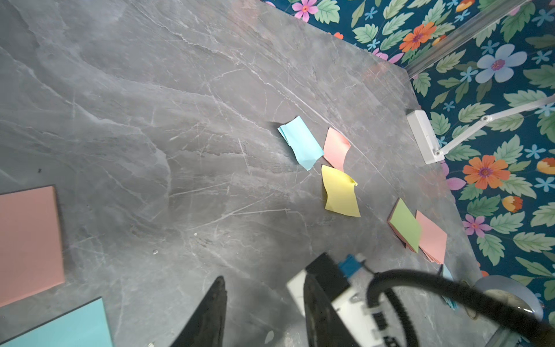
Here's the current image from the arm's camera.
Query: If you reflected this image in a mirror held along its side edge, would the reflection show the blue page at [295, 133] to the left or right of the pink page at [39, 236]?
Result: left
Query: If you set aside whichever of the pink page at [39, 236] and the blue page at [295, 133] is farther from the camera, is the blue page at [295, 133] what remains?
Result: no
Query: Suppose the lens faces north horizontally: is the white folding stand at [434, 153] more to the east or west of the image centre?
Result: east
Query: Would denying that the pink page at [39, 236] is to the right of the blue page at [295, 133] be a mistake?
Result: no
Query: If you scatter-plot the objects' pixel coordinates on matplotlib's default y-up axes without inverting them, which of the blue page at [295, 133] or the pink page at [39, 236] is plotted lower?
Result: the blue page
